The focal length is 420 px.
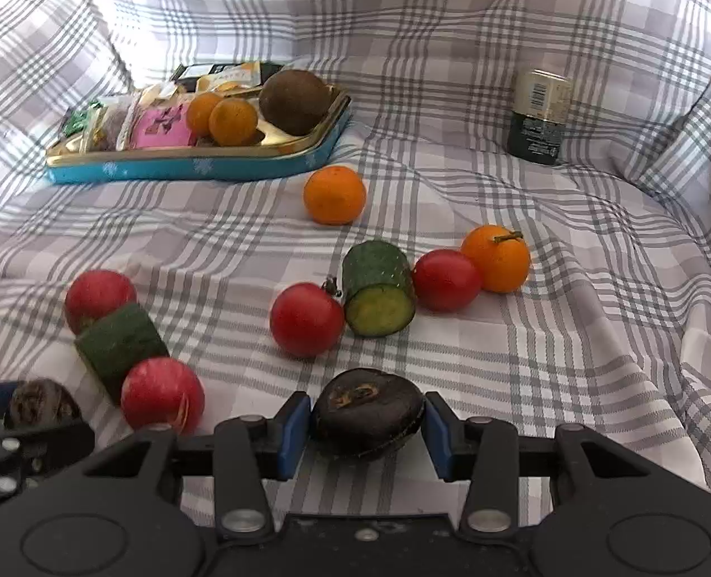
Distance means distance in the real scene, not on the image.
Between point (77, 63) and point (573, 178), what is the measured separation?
59.1 centimetres

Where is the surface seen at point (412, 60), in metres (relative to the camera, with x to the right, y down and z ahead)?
(0.060, -0.249, 0.408)

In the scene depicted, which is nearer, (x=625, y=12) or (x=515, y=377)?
(x=515, y=377)

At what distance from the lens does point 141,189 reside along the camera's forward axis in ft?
1.012

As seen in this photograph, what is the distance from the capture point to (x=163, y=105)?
0.350 m

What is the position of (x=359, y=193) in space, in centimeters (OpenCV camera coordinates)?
(0.3, -6.2, 27.0)

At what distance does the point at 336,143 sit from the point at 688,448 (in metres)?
0.341

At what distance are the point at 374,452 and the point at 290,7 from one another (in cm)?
43.2

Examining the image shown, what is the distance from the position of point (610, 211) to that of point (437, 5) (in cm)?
27.4

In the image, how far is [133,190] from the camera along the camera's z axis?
1.015 ft

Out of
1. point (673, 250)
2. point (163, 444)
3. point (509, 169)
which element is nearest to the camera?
point (163, 444)

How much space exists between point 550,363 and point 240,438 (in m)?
0.163

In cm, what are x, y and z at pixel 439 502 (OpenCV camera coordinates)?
(3.1, 8.2, 14.3)

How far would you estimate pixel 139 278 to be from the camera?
0.736ft

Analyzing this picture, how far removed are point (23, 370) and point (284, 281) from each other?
16.3cm

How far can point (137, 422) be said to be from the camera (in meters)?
0.146

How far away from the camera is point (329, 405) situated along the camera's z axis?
132 millimetres

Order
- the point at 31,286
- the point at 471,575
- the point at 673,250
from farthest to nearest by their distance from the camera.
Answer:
the point at 673,250 > the point at 31,286 > the point at 471,575

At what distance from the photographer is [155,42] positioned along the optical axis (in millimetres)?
436

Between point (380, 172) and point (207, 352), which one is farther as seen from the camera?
point (380, 172)

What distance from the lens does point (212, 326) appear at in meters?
0.209

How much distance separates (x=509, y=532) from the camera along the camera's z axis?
0.051 metres
